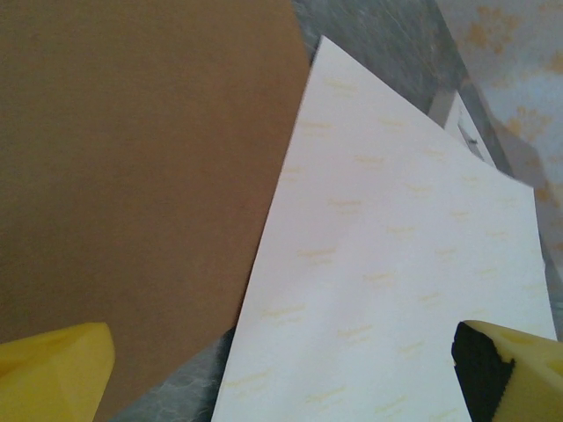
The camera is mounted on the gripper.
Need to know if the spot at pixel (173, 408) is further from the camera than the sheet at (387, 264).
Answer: Nope
